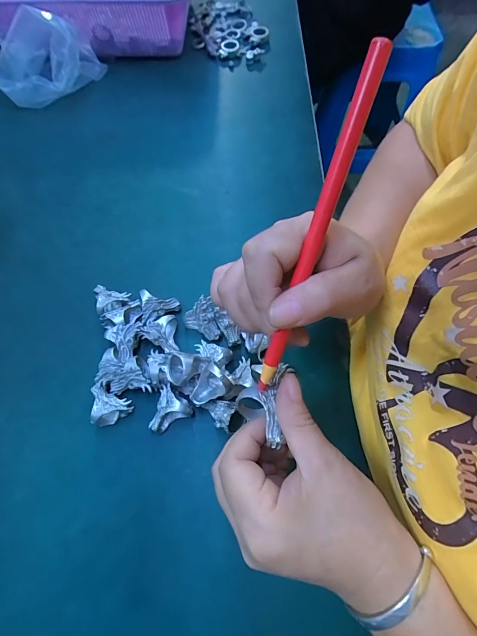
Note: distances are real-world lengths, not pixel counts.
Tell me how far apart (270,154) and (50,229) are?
10.53 inches

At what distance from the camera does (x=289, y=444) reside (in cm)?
18.0

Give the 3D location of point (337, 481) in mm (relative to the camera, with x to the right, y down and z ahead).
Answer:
(49, 81, 164)

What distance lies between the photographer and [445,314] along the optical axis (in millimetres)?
186

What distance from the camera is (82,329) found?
1.045ft

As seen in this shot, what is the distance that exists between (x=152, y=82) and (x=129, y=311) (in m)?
0.353

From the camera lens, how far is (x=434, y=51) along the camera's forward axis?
88.7 centimetres

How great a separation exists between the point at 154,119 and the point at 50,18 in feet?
0.506

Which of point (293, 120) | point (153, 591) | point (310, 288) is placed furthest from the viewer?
point (293, 120)

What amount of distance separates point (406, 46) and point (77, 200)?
2.968 ft

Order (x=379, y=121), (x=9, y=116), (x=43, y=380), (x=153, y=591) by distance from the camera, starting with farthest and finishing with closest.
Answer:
(x=379, y=121) → (x=9, y=116) → (x=43, y=380) → (x=153, y=591)

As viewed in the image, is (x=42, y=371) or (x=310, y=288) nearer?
(x=310, y=288)

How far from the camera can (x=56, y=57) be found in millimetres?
431

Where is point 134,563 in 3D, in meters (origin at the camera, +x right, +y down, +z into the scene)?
(-0.077, 0.183, 0.241)

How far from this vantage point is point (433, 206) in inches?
7.45

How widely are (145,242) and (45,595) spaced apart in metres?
0.315

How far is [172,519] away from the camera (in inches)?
10.05

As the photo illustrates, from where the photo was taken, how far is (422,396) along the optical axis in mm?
191

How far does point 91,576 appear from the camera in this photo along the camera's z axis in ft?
0.780

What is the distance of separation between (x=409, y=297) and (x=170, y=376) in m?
0.180

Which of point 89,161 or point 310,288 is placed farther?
point 89,161

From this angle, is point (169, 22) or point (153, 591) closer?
point (153, 591)

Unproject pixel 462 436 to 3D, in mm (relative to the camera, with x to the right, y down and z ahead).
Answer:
(108, 57, 161)
